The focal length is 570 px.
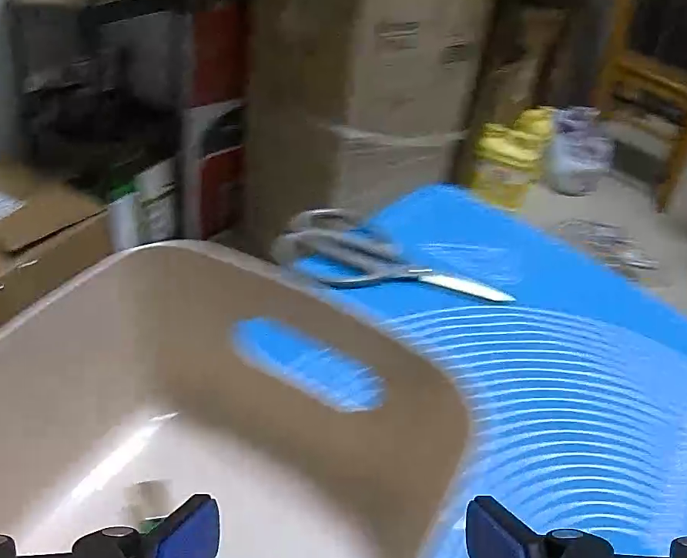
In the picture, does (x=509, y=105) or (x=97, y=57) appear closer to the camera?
(x=97, y=57)

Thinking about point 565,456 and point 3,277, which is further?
point 3,277

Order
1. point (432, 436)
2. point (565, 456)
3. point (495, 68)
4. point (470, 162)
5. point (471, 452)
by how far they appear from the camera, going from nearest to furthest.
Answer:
point (471, 452) → point (432, 436) → point (565, 456) → point (495, 68) → point (470, 162)

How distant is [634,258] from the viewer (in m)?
1.410

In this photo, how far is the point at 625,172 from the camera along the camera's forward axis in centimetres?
188.0

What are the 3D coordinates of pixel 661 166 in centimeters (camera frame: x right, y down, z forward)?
(123.1, -48.7, 199.5)

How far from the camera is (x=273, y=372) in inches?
12.31

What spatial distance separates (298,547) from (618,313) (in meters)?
0.374

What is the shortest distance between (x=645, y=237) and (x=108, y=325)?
5.257 feet

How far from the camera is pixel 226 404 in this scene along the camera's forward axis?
13.12 inches

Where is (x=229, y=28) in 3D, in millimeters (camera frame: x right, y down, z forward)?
(-205, -464, 970)

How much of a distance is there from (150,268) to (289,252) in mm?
200

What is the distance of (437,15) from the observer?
36.46 inches

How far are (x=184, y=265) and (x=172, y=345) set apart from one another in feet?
0.179

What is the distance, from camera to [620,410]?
40.7 centimetres

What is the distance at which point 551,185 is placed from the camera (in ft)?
5.314

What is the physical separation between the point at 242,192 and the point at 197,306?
0.934m

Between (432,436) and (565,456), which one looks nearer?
(432,436)

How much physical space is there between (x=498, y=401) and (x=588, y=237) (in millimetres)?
1201

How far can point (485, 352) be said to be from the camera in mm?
438

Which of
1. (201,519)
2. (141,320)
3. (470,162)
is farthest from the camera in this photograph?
(470,162)

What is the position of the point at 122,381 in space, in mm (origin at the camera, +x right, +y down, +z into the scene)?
(-128, 56, 313)

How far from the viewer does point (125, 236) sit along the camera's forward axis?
41.40 inches
